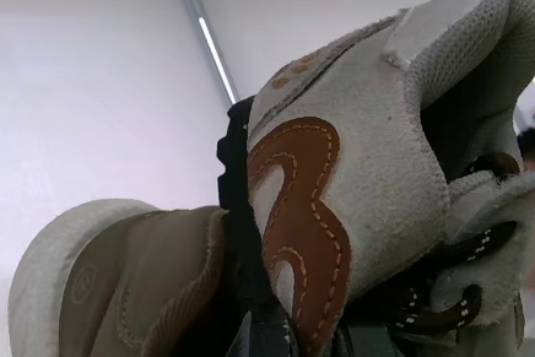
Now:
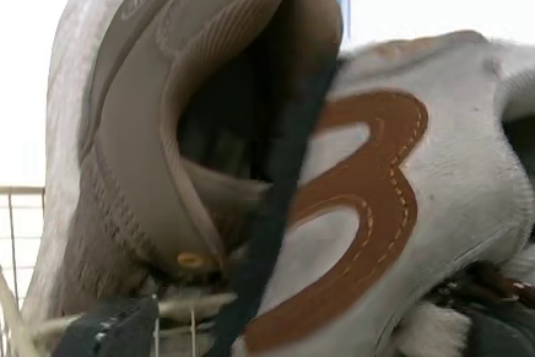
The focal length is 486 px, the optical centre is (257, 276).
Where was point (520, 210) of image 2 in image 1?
moved
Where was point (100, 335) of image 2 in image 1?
on the gripper
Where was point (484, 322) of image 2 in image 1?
on the gripper
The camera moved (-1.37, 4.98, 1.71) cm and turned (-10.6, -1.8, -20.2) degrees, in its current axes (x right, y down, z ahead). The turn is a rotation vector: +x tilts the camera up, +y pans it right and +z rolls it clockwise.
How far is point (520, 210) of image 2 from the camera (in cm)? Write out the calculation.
In image 1: it moved, so can't triangulate
Estimated depth ≈ 8.9 cm
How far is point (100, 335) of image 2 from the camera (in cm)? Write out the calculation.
In image 1: it moves with the camera, so can't triangulate
Estimated depth ≈ 7.6 cm
